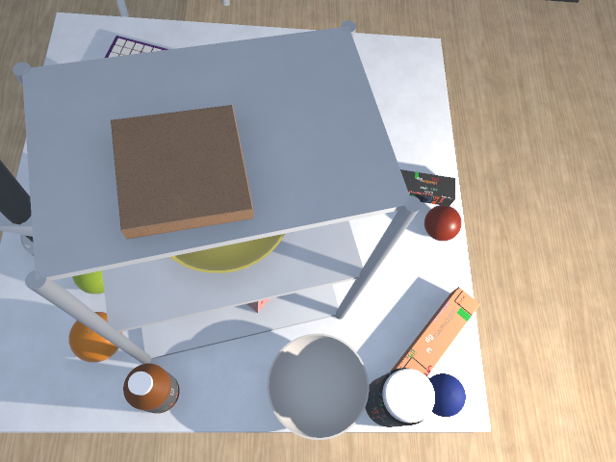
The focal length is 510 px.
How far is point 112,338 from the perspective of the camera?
24.13 inches

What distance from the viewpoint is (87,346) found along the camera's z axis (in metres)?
0.762

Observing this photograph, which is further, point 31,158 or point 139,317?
point 139,317

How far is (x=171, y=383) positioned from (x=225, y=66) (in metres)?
0.466

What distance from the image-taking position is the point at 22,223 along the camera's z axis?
767 mm

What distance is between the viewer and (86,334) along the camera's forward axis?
2.509 ft

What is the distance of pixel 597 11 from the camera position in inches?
84.24

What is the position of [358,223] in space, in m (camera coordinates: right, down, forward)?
(0.095, -0.014, 0.955)

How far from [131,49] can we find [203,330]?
602 mm

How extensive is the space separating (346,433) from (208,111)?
118.4cm

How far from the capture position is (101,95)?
19.00 inches

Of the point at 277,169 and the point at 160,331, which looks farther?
the point at 160,331

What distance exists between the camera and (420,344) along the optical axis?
83.9cm

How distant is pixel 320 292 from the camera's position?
0.888 meters

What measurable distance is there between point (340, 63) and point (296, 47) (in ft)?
0.157

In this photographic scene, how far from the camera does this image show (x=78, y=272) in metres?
0.421

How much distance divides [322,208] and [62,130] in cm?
24.9

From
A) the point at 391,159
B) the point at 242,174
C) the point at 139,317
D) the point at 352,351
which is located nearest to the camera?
the point at 242,174

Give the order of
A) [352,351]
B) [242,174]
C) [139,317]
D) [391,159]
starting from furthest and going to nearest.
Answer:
1. [352,351]
2. [139,317]
3. [391,159]
4. [242,174]

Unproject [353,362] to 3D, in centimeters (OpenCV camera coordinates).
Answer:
(7.3, 21.0, 81.4)

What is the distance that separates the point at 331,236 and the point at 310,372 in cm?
27.3

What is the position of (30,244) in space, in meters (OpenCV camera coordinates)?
(-0.462, 0.023, 0.847)

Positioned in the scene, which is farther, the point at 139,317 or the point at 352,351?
the point at 352,351
